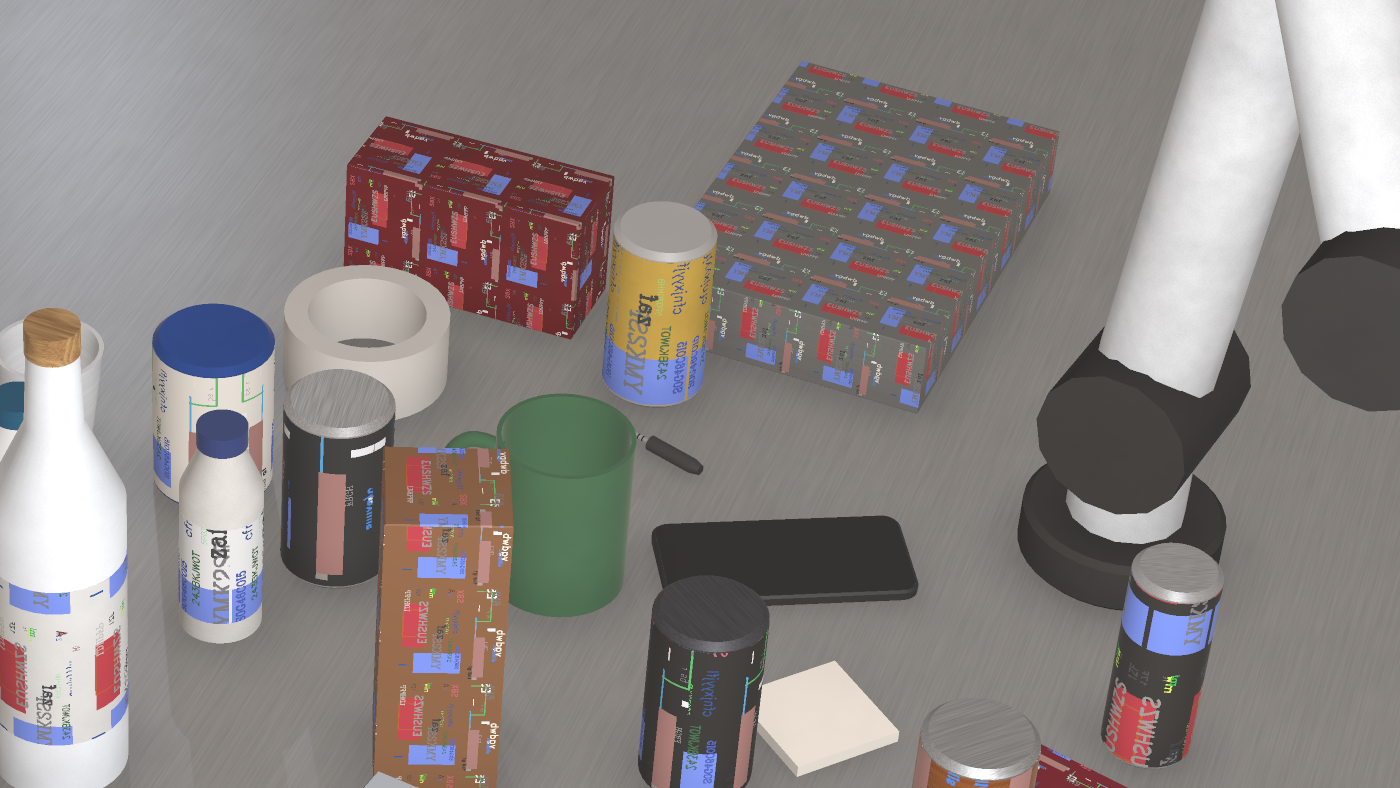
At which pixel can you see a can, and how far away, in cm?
[1161, 655], 225.4 cm

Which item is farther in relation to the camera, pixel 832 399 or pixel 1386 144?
pixel 832 399

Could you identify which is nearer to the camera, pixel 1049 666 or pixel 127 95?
pixel 1049 666

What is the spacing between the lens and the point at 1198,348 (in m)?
2.333

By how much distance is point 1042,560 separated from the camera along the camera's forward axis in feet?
7.981

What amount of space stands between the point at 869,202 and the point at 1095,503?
1.181ft

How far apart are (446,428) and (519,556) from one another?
0.184m

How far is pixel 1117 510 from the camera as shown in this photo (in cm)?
239.0

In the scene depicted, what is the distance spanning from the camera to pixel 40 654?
215.3cm

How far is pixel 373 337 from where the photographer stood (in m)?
2.589

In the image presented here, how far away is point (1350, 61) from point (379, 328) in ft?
2.408

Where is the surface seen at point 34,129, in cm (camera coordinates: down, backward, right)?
(-18.4, -275.5, -46.4)

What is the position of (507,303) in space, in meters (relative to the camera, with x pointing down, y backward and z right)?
(-0.060, -2.606, -0.127)

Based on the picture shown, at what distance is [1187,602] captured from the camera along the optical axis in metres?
2.231

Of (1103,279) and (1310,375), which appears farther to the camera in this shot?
(1103,279)

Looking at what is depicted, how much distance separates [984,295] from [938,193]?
0.077 metres

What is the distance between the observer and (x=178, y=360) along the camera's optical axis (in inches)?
93.32

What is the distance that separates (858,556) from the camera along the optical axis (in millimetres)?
2435
